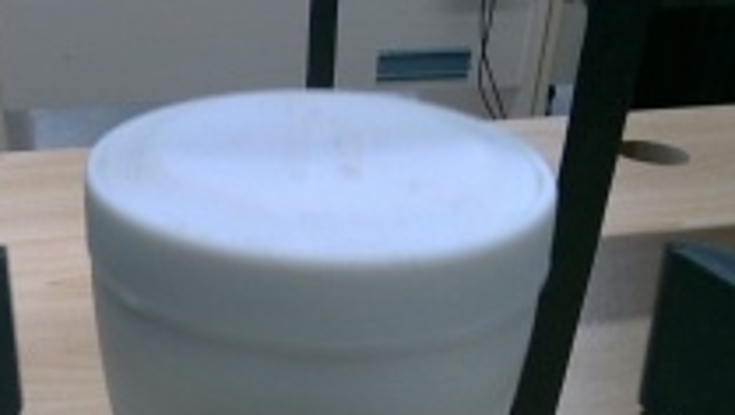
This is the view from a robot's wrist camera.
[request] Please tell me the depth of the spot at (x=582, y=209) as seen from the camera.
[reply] I'd estimate 16 cm.
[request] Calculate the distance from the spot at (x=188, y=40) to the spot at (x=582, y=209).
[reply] That's roughly 127 cm.
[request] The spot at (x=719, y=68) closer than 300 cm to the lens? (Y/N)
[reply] Y
